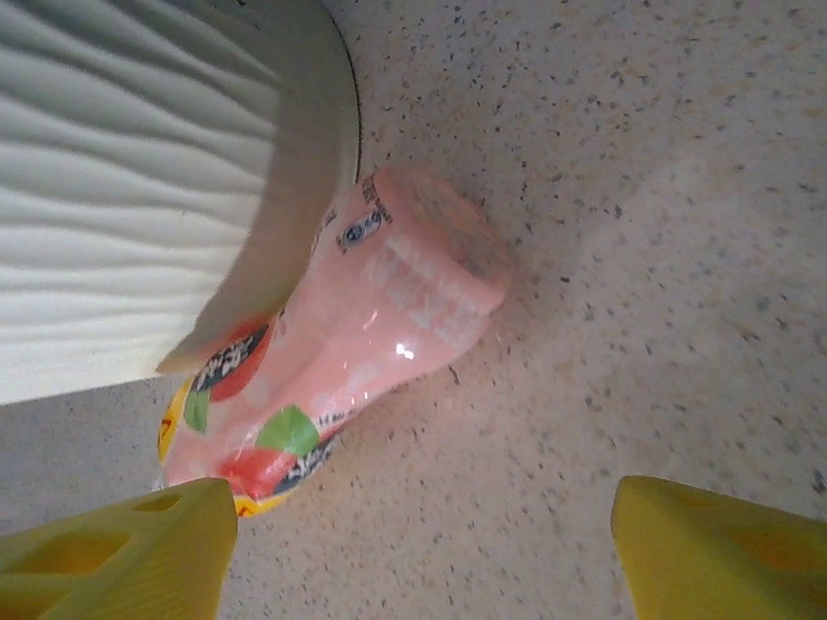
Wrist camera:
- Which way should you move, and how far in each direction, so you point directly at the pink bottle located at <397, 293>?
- Shift 0.7 cm left and 1.3 cm up.
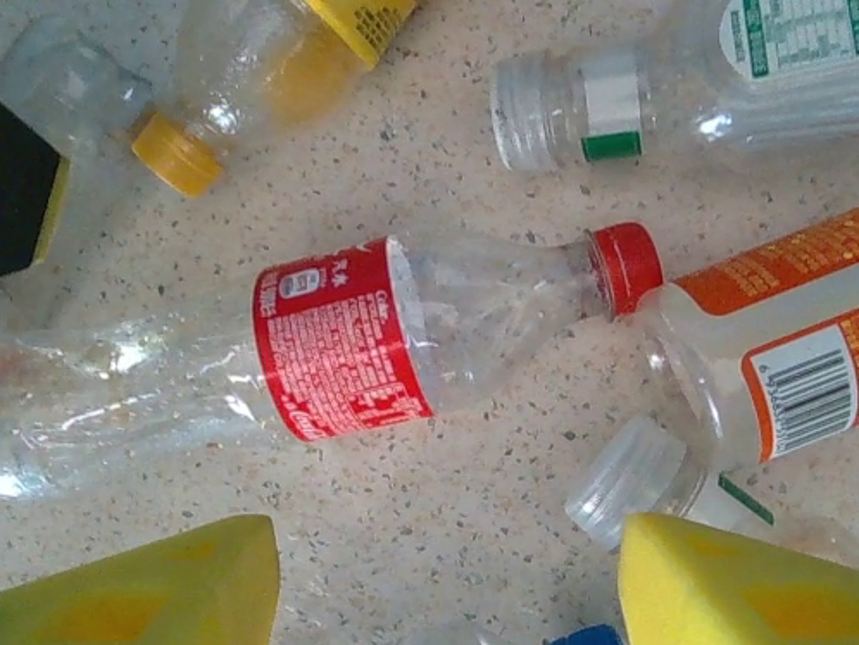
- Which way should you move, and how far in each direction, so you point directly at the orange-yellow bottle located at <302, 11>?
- Shift 4.7 cm left and 5.9 cm up.
